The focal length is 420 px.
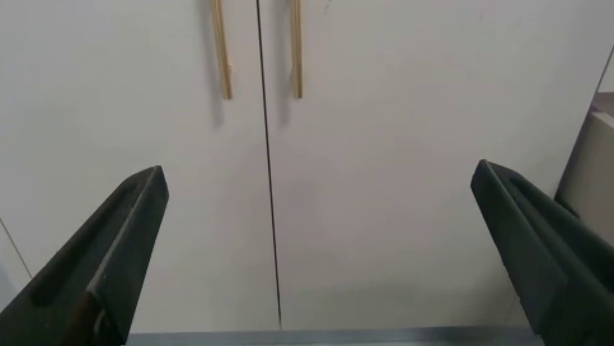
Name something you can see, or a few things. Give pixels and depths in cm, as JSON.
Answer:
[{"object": "white double cabinet doors", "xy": [394, 152], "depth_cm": 51.9}]

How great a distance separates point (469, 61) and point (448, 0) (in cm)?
7.1

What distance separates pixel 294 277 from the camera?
62.7 cm

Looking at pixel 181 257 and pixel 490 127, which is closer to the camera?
pixel 490 127

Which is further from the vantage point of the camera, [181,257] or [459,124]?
[181,257]

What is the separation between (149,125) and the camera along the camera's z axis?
0.485 meters

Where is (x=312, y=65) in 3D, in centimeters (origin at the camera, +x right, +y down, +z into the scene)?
(0.5, -11.5, 45.8)

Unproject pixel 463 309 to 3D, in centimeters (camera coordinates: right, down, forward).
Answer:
(25.6, 22.6, 68.2)

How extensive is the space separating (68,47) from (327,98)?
0.283 metres

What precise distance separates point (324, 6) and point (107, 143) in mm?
297

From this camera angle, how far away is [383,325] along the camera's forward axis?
0.694m

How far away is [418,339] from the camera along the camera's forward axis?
780 mm

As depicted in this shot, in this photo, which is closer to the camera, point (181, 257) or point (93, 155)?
point (93, 155)

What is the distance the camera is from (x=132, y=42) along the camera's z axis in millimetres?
436

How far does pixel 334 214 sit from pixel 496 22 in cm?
29.1

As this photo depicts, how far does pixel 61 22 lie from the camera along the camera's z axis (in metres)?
0.422

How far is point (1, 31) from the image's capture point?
42.5 centimetres

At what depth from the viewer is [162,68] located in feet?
1.481
